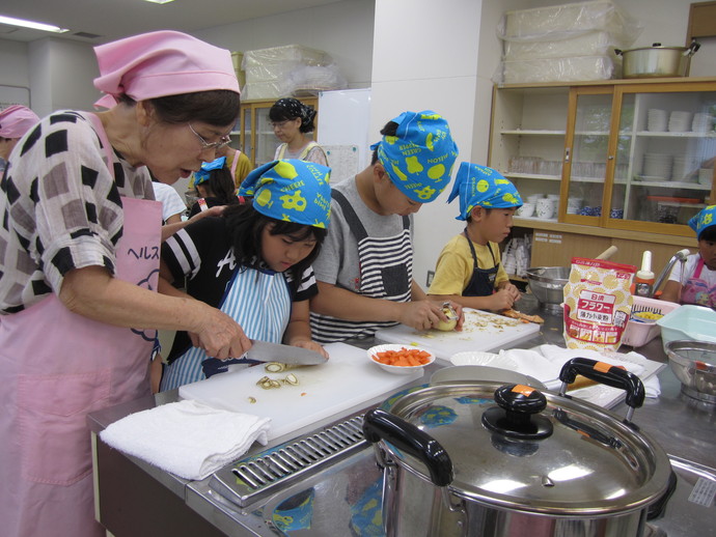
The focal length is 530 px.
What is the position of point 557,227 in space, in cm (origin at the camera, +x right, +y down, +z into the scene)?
(148, -30, 395)

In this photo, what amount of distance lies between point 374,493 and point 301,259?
0.72 meters

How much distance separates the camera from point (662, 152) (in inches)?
149

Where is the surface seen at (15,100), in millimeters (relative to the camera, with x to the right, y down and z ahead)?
(-5560, -2734, 8664)

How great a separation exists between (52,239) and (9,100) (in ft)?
31.5

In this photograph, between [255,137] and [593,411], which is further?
[255,137]

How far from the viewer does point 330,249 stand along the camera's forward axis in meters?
1.58

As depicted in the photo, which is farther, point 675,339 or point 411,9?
point 411,9

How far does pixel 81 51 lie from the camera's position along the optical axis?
841 cm

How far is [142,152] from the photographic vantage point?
110 cm

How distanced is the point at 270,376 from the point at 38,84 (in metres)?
9.33

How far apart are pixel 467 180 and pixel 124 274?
5.00 ft

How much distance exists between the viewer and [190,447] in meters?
0.83

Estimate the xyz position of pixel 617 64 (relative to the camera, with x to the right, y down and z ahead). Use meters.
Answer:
(1.87, -1.47, 3.84)

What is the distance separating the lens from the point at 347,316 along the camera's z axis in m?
1.59

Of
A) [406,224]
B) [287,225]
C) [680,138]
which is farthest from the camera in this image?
[680,138]

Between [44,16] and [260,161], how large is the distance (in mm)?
3385

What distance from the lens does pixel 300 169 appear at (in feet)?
4.32

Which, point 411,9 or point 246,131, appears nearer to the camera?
point 411,9

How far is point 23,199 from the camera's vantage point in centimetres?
97

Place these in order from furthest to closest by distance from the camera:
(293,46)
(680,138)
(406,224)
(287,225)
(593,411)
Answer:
(293,46) → (680,138) → (406,224) → (287,225) → (593,411)

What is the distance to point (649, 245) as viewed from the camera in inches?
142

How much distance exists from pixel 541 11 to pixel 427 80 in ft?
3.02
